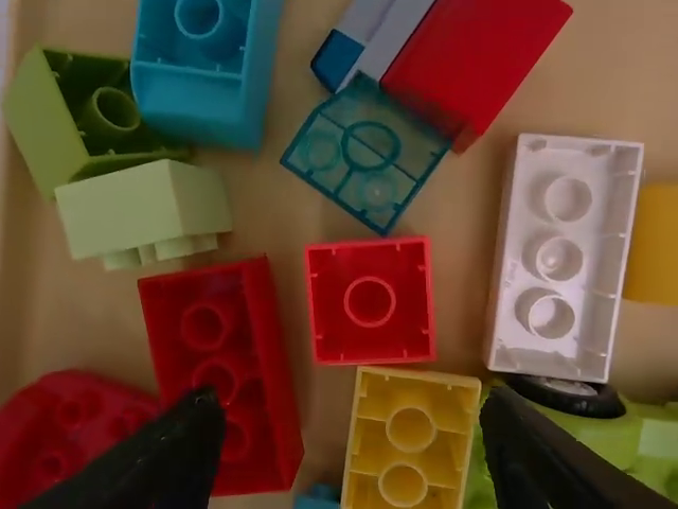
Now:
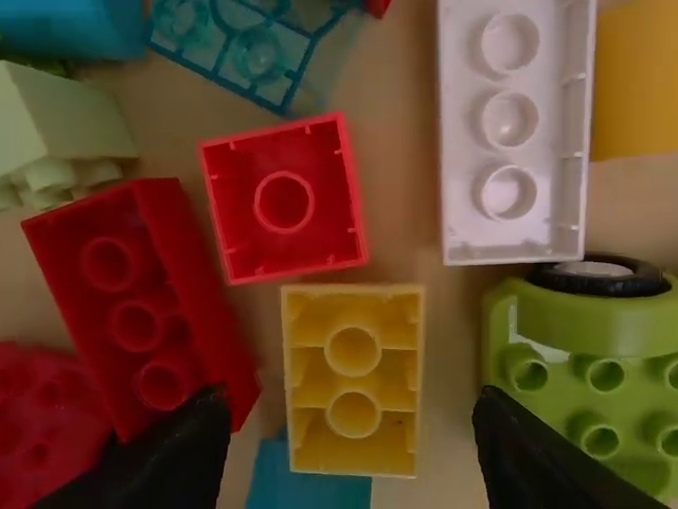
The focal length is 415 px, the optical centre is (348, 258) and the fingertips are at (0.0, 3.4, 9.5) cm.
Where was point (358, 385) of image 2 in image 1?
[409, 459]
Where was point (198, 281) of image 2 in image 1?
[274, 350]
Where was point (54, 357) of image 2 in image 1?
[126, 394]
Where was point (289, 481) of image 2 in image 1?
out of view
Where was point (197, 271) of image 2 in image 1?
[274, 341]
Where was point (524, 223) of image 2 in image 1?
[559, 342]
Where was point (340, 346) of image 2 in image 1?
[399, 423]
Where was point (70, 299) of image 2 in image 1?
[163, 351]
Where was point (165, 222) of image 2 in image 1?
[259, 298]
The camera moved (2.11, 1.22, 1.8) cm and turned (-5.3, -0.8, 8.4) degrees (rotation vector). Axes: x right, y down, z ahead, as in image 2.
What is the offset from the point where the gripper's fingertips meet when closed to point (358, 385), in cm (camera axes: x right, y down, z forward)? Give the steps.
Match in image 1: (409, 459)
Lens distortion: small
Corrected for the turn = (409, 459) rotated by (5.3, 0.8, -8.4) degrees = (437, 403)
Parallax in x = 437 - 358 = 79 px
Pixels from centre = 437 - 348 = 89 px
Depth = (focal length · move right - pixels from centre · move ahead) / parallax = (415 · 2.11 - 89 · 1.8) / 79 = (875.65 - 160.2) / 79 = 715.45 / 79 = 9.1 cm
Right of the camera = (x - centre x) · depth / focal length = (358 - 348) · 9.1 / 415 = 0.2 cm
Down from the camera = (y - centre y) · depth / focal length = (385 - 258) · 9.1 / 415 = 2.8 cm
From the fingertips = (right, down, depth) - fingertips = (0.2, 2.8, 9.1) - (0.0, 3.4, 9.5) = (0.2, -0.6, -0.4) cm
If I closed now, would that point be between the fingertips? yes
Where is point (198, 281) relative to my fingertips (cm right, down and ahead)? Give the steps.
Match in image 1: (274, 350)
Lens distortion: small
Corrected for the turn = (274, 350) rotated by (5.3, 0.8, -8.4) degrees = (292, 320)
Parallax in x = 292 - 198 = 94 px
Pixels from centre = 292 - 348 = -56 px
Depth = (focal length · move right - pixels from centre · move ahead) / parallax = (415 · 2.11 - (-56) · 1.8) / 94 = (875.65 - (-100.8)) / 94 = 976.45 / 94 = 10.4 cm
Right of the camera = (x - centre x) · depth / focal length = (198 - 348) · 10.4 / 415 = -3.8 cm
Down from the camera = (y - centre y) · depth / focal length = (281 - 258) · 10.4 / 415 = 0.6 cm
From the fingertips = (right, down, depth) - fingertips = (-3.8, 0.6, 10.4) - (0.0, 3.4, 9.5) = (-3.8, -2.8, 0.9) cm
If I closed now, would that point be between the fingertips? no
